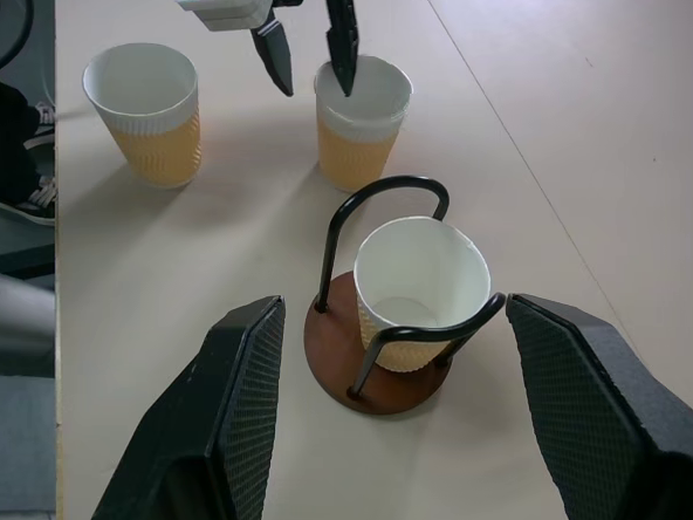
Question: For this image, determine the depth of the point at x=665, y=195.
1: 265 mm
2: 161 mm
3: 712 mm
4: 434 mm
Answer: 4

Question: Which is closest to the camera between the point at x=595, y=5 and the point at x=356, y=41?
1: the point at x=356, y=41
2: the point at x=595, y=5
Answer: 1

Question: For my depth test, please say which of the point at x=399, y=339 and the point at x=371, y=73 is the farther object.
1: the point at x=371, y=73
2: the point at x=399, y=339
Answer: 1

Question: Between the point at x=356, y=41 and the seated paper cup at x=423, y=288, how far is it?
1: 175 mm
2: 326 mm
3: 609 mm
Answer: 1

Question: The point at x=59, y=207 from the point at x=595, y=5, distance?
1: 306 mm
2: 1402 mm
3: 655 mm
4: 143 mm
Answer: 3

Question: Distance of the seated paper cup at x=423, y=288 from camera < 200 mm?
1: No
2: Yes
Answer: 1

